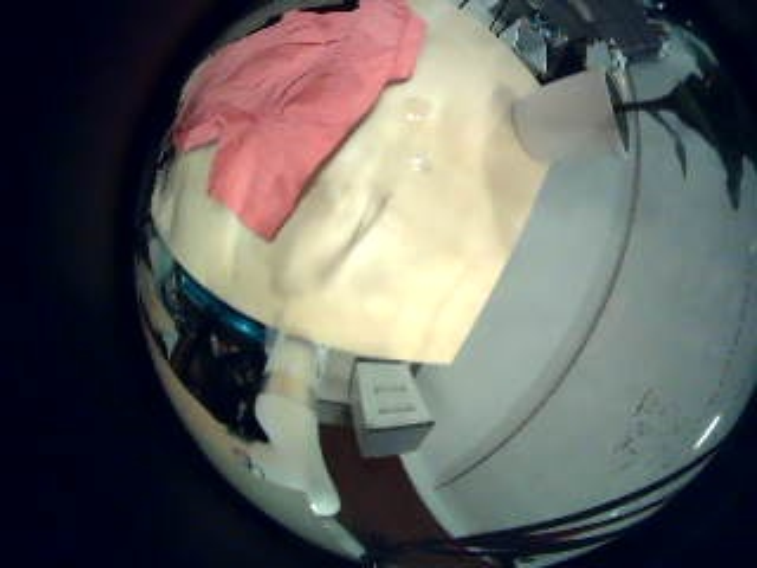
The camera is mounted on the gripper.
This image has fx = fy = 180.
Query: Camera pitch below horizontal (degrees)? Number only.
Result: 66
